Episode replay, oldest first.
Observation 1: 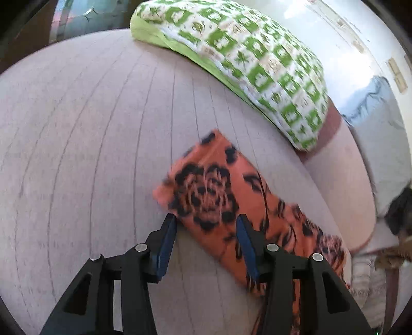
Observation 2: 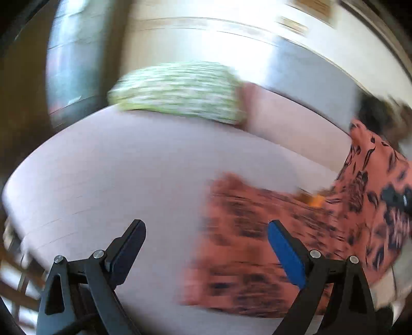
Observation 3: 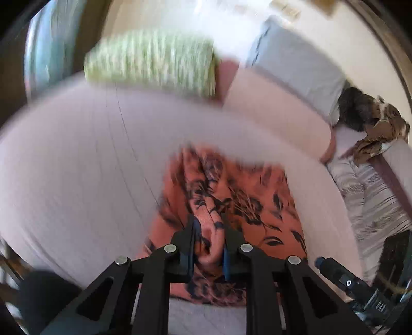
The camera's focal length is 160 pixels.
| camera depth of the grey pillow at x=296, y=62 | 572mm |
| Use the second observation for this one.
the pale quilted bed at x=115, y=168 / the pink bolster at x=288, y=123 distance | 715mm |
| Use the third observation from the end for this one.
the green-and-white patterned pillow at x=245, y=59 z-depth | 223mm |
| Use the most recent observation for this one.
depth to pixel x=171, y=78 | 483mm |
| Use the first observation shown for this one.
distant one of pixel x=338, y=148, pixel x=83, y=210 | pixel x=338, y=148 |
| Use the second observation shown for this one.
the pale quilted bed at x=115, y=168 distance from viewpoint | 311mm |
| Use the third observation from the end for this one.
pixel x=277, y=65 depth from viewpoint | 224mm |
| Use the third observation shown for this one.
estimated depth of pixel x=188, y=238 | 88mm |
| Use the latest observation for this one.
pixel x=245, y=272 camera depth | 65mm |
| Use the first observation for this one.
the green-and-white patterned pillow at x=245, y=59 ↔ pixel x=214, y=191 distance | 248mm |
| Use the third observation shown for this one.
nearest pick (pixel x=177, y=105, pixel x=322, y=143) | pixel x=177, y=105 |
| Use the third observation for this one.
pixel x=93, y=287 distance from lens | 43mm |
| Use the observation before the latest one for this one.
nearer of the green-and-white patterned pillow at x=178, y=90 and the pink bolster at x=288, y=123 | the green-and-white patterned pillow |
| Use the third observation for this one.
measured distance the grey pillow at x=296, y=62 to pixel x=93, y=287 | 999mm |
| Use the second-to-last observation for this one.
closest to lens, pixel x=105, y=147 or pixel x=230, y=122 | pixel x=105, y=147 |
